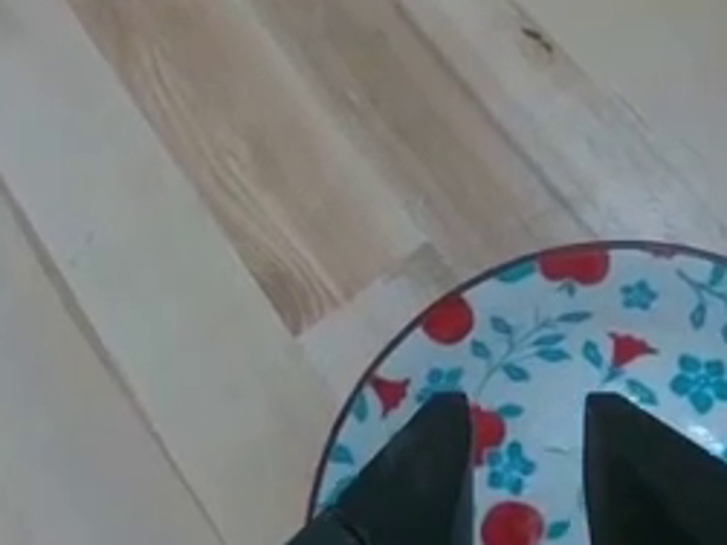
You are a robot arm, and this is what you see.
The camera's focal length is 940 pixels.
how far away is pixel <241, 453> from the camera in this shot
Give it in centimetres. 25
how far away is pixel <406, 256> from the camera in this shot
Give it in centimetres. 25
how far away is pixel <262, 285> from the camera in this shot
Give it in centimetres. 26
how far away is pixel <114, 181> from the camera in this shot
Give it in centimetres. 27
how far away is pixel <114, 271> from the camera in this shot
Give it in centimetres. 27
how far away is pixel <175, 311> from the camera in this shot
Give it in centimetres. 26
is the camera less than 50 centimetres away from pixel <514, 146>
Reply YES or NO. YES
dist pixel <114, 271> to pixel <175, 311> (centimetres)? 2
